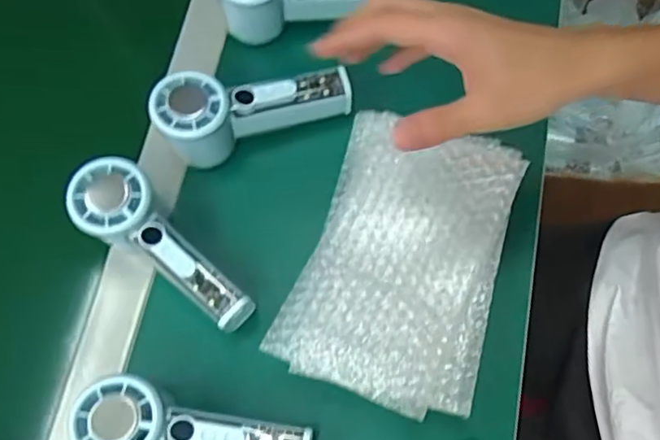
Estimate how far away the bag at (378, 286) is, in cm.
44.7
